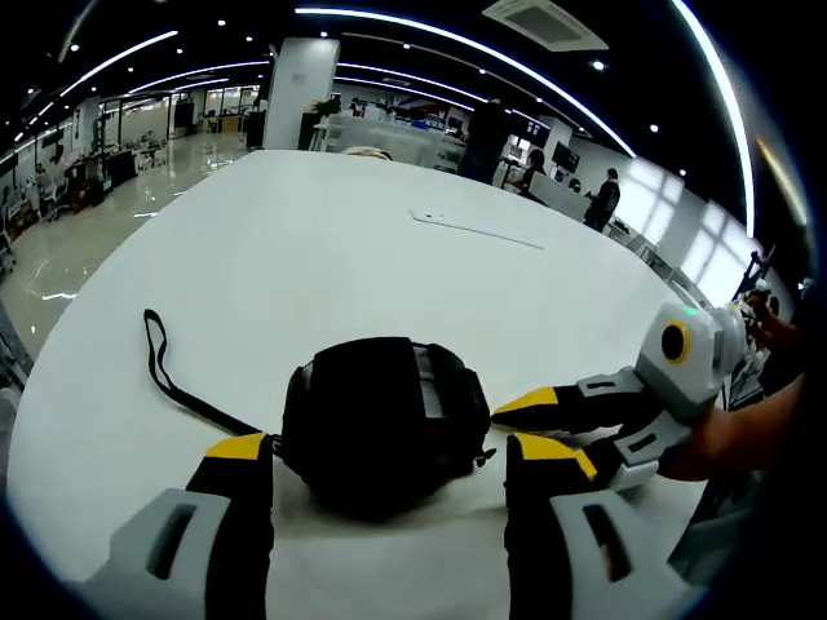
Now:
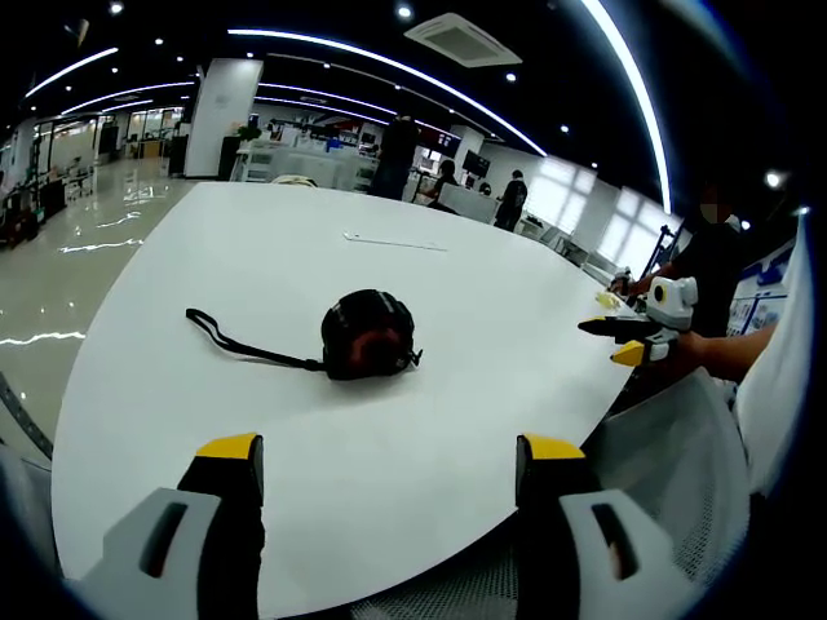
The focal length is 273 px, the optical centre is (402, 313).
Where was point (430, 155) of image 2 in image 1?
[519, 143]
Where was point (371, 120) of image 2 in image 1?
[457, 106]
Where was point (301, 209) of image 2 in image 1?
[363, 180]
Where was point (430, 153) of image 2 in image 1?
[519, 141]
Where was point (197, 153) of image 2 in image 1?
[275, 127]
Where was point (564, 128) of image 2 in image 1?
[653, 127]
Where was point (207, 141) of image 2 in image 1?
[285, 117]
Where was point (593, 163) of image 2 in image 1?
[681, 170]
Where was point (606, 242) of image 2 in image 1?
[690, 259]
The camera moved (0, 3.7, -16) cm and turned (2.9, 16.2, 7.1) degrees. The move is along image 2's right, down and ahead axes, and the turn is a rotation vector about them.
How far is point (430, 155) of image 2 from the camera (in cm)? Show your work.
Match in image 1: (519, 143)
Lens distortion: too large to triangulate
Depth ≈ 352.7 cm
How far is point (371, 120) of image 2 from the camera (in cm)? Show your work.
Match in image 1: (457, 106)
Lens distortion: too large to triangulate
Depth ≈ 547.4 cm
